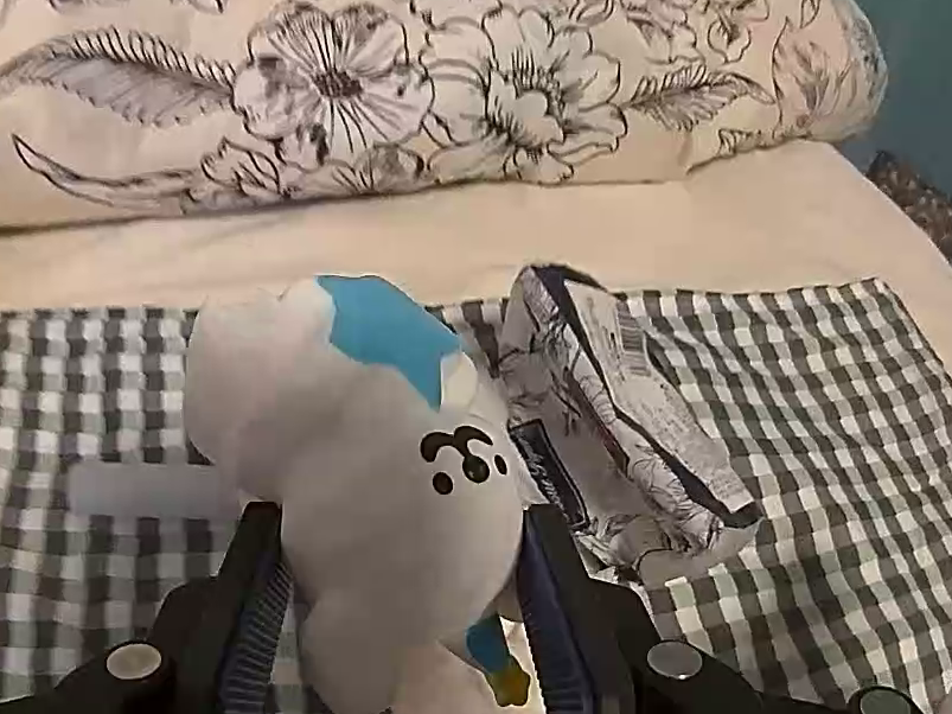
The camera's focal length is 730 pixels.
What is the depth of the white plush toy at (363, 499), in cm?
11.1
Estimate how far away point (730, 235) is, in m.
0.432
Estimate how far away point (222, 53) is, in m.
0.343
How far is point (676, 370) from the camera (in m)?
0.321
